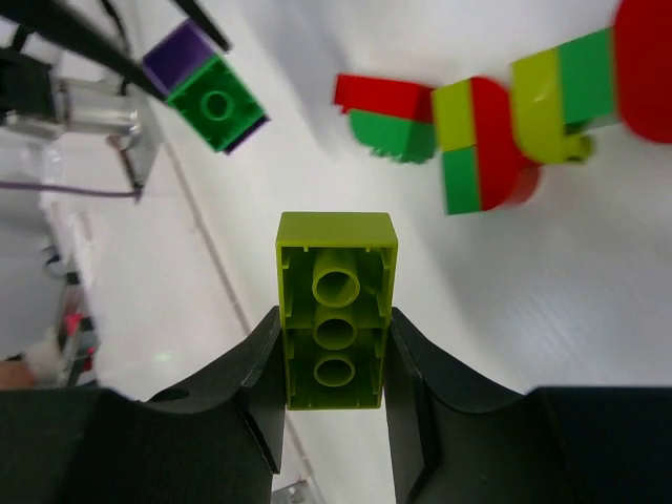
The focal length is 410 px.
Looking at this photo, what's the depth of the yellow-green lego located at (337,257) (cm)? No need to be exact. Around 11 cm.
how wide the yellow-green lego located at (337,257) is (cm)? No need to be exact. 3 cm
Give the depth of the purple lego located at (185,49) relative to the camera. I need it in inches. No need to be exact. Maybe 8 in.
